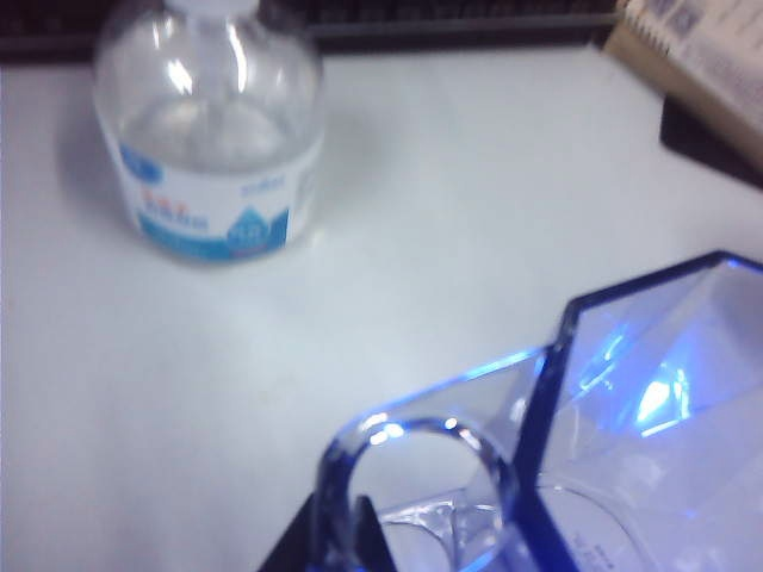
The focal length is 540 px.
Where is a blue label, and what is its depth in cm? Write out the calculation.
Location: (147, 172)
Edge pixels: (121, 153), (160, 180)
Apparent size = √((160 − 121)² + (180 − 153)²) = 47 px
Physical size ≈ 1.7 cm
Depth = focal length × physical size ÷ apparent size = 540 × 1.7 ÷ 47 = 19.5 cm
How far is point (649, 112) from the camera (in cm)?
38.0
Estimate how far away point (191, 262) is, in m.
0.244
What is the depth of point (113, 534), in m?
0.186
